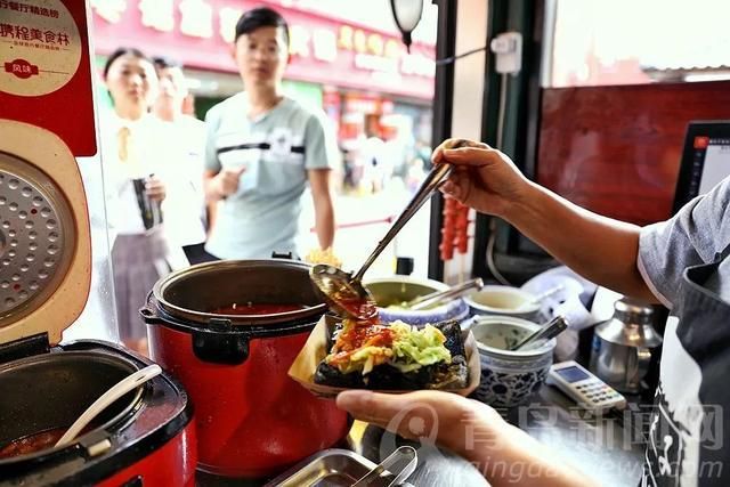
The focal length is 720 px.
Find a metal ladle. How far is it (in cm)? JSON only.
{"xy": [350, 284], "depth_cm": 89.5}
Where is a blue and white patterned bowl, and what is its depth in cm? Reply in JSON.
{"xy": [408, 293], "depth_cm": 114.1}
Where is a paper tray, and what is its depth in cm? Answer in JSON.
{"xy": [321, 351], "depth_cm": 79.9}
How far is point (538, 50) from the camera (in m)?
1.410
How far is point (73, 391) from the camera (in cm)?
72.5
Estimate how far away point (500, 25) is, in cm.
141.1
